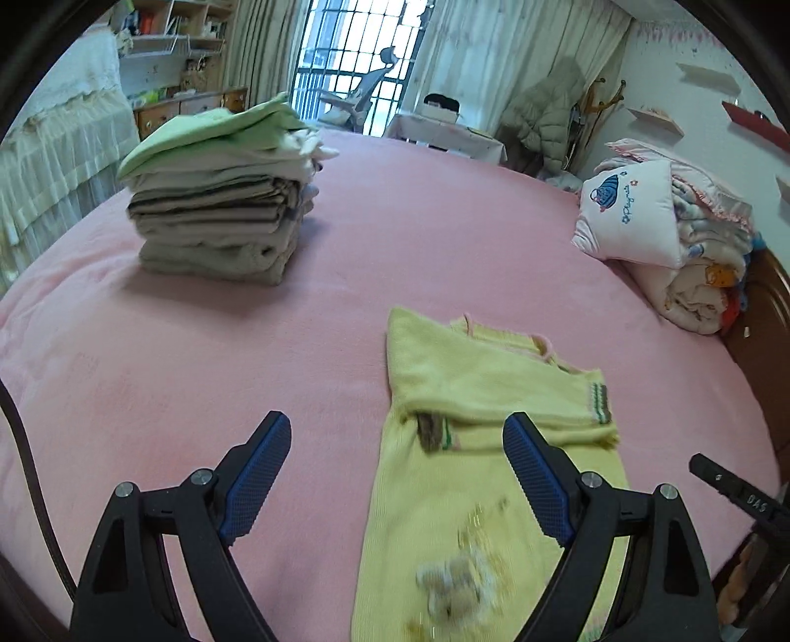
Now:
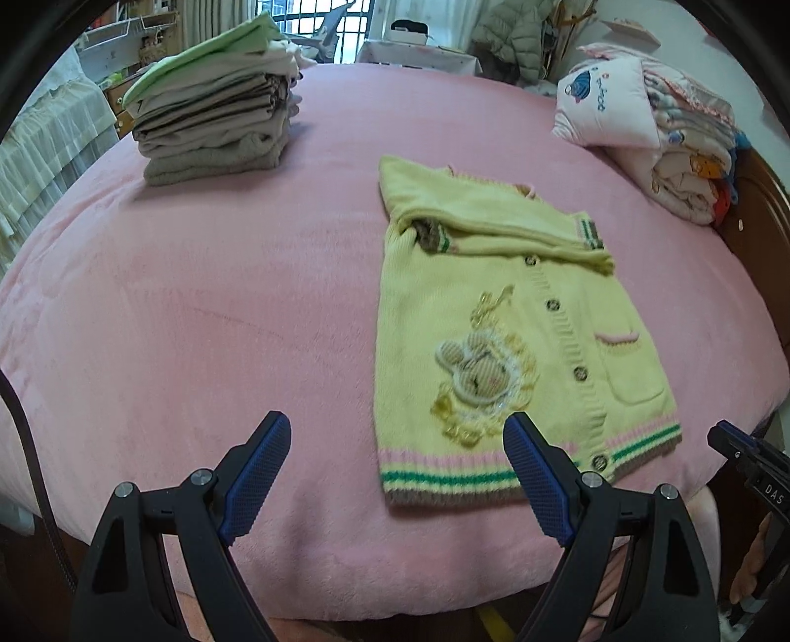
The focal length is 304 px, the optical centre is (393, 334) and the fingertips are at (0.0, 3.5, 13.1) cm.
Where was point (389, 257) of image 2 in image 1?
[385, 460]
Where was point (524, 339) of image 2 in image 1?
[506, 558]
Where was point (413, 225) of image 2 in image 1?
[415, 416]
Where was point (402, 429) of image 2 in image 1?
out of view
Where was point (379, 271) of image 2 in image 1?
[372, 477]
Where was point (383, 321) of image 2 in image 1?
[369, 547]
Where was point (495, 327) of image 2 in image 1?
[481, 545]
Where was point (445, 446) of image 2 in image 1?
out of view
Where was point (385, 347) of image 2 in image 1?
[368, 575]
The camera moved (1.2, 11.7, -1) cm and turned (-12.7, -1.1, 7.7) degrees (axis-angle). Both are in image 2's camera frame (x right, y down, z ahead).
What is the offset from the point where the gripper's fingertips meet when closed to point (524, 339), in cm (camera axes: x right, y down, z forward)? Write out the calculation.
Same point in image 1: (506, 558)
Lens distortion: too large to triangulate
Estimated depth ≈ 22.5 cm
Right of the camera ≈ 10.3 cm
Down from the camera ≈ 0.4 cm
From the fingertips = (right, down, depth) − fingertips = (10.3, 0.4, 22.5) − (0.0, 3.5, 13.1) = (10.3, -3.1, 9.4) cm
Would the fingertips close on that exact spot? no
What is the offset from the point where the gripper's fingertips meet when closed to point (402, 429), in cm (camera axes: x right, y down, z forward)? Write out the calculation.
Same point in image 1: out of view, so can't triangulate
Estimated depth ≈ 17.2 cm
Right of the camera = (x − centre x) × depth / focal length = (402 − 393) × 17.2 / 304 = 0.5 cm
Down from the camera = (y − centre y) × depth / focal length = (429 − 334) × 17.2 / 304 = 5.4 cm
From the fingertips = (right, down, depth) − fingertips = (0.5, 5.4, 17.2) − (0.0, 3.5, 13.1) = (0.5, 1.9, 4.1) cm
Would the fingertips close on that exact spot? no
